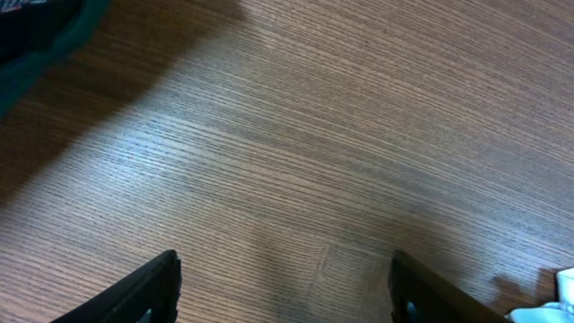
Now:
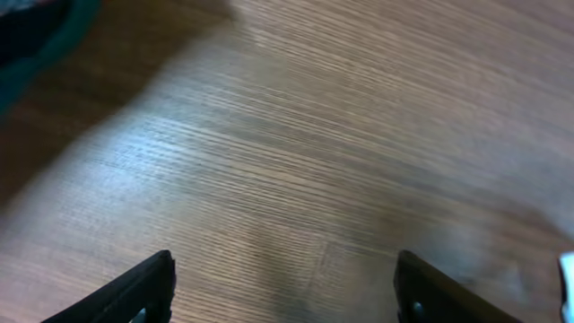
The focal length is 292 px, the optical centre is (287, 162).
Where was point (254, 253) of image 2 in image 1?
[256, 253]
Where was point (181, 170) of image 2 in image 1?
[186, 169]
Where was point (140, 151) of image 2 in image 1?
[146, 148]
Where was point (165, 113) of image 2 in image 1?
[172, 111]
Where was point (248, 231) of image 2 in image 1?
[251, 231]
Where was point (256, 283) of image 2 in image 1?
[257, 283]
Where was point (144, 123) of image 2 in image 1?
[151, 120]
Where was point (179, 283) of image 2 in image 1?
[183, 282]
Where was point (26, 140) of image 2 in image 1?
[32, 134]
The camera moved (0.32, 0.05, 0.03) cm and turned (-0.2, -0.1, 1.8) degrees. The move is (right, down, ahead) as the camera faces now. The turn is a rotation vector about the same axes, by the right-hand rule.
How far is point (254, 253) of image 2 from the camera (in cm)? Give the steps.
Match in image 1: (256, 253)
Lens distortion: small
Without the rotation = (256, 253) rotated by (0.2, 0.1, -1.8) degrees = (259, 253)
Parallax in x = 259 - 254 = 5 px, too small to triangulate
Estimated depth ≈ 17.4 cm
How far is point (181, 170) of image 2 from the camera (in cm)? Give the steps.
Match in image 1: (186, 169)
Lens distortion: small
Without the rotation = (186, 169) rotated by (0.2, 0.1, -1.8) degrees = (187, 171)
Parallax in x = 187 - 181 = 6 px, too small to triangulate
Estimated depth ≈ 17.0 cm
